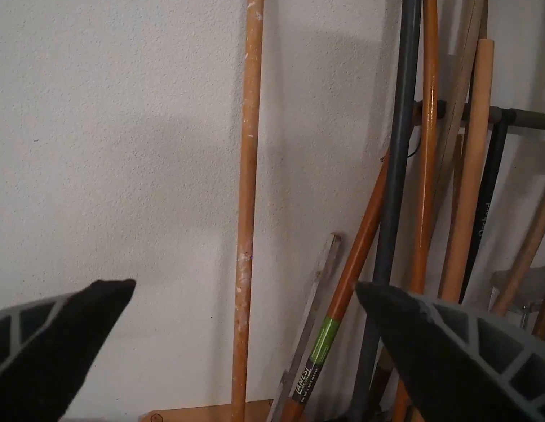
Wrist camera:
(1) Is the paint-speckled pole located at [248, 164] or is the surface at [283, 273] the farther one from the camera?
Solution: the surface at [283, 273]
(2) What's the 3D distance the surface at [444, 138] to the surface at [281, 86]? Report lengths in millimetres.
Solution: Estimated: 300 millimetres.
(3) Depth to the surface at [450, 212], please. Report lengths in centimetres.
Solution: It's 71.5 centimetres away.
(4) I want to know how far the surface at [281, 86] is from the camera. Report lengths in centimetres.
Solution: I'd say 55.6 centimetres.
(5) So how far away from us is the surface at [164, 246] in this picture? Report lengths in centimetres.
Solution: Maybe 59.8 centimetres.
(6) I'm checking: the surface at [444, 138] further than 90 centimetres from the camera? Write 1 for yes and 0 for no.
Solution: 0
